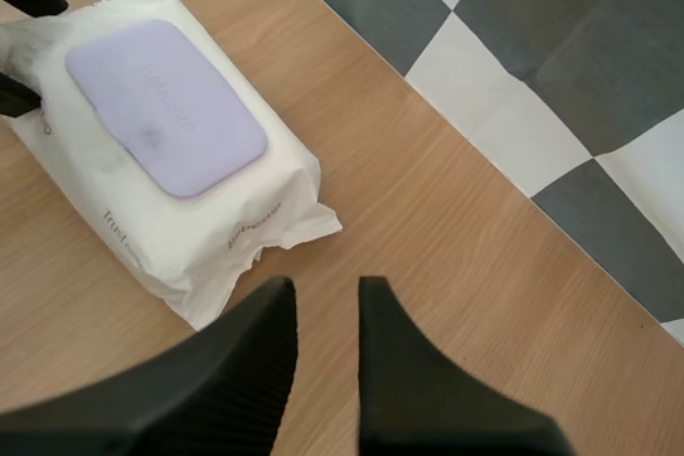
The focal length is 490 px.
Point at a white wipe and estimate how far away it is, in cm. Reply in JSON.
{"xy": [187, 247], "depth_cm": 25.7}
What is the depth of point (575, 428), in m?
0.359
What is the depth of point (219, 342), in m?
0.082
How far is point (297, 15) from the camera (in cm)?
43.4
